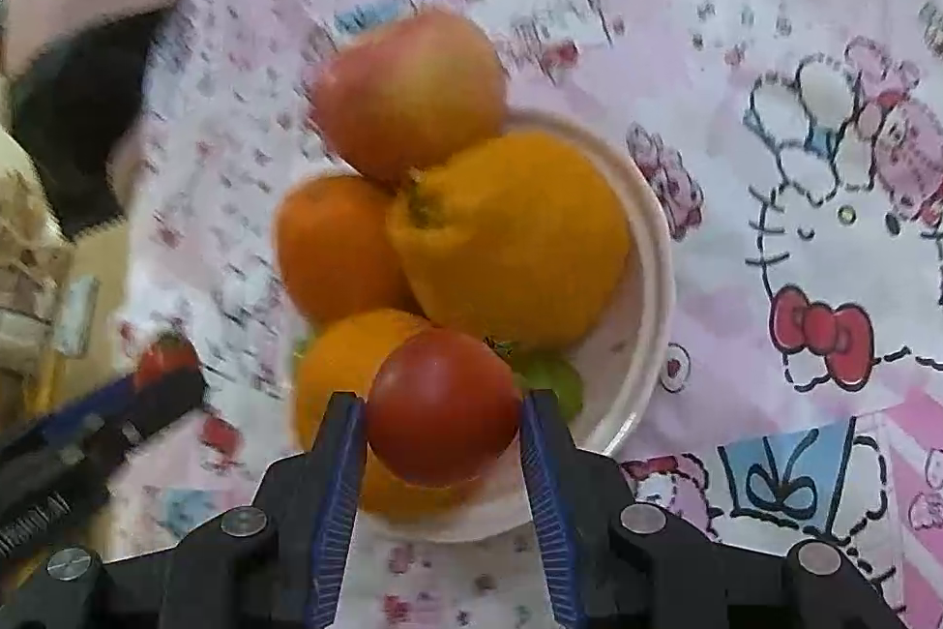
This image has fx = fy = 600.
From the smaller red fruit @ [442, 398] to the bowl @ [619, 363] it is 0.119 meters.
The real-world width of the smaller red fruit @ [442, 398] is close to 0.034 meters.
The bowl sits 0.216 meters from the camera.
